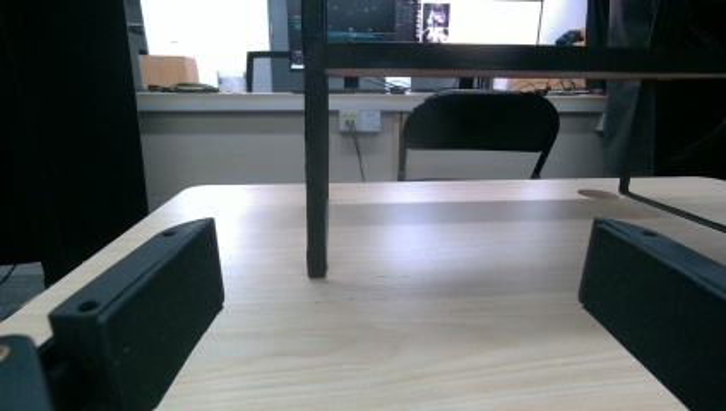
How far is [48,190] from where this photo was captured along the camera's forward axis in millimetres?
1110

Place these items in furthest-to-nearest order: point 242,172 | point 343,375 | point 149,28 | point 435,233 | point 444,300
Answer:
point 149,28 > point 242,172 > point 435,233 > point 444,300 > point 343,375

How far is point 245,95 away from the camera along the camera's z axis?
1432mm

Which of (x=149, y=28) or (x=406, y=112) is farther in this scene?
(x=149, y=28)

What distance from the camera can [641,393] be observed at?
0.177 meters

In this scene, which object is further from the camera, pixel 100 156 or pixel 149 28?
pixel 149 28

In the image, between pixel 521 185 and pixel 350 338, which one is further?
pixel 521 185

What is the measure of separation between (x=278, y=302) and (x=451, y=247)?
0.534 feet

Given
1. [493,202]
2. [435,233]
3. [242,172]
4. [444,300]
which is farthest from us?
[242,172]

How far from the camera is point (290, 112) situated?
1.473 metres

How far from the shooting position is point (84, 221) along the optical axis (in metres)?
1.166

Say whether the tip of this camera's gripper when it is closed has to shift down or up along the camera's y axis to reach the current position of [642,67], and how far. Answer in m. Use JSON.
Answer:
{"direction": "up", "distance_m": 0.111}

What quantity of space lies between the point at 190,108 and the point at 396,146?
2.681 feet

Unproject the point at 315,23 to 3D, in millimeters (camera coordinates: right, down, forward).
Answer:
(-33, -129, 261)

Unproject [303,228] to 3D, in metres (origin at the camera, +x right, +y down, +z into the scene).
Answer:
(-0.060, 0.023, 0.383)

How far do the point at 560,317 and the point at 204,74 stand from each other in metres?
3.743

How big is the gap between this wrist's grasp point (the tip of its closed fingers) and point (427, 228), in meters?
0.273

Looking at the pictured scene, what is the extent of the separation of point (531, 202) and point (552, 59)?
23.1cm

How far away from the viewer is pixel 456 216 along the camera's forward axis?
16.32 inches

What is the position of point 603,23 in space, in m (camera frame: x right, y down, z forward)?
(1.076, -0.819, 1.650)

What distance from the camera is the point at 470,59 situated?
0.268 m

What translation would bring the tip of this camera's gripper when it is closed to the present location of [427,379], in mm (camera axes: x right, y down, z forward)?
(23, 80, 74)

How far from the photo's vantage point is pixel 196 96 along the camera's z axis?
4.626ft

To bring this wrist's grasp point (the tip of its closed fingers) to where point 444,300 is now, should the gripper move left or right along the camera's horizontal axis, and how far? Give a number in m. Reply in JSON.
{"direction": "right", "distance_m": 0.046}

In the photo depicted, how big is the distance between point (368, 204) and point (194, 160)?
124.5 cm

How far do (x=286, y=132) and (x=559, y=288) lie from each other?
1.351m

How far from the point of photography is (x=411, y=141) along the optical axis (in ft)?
3.417
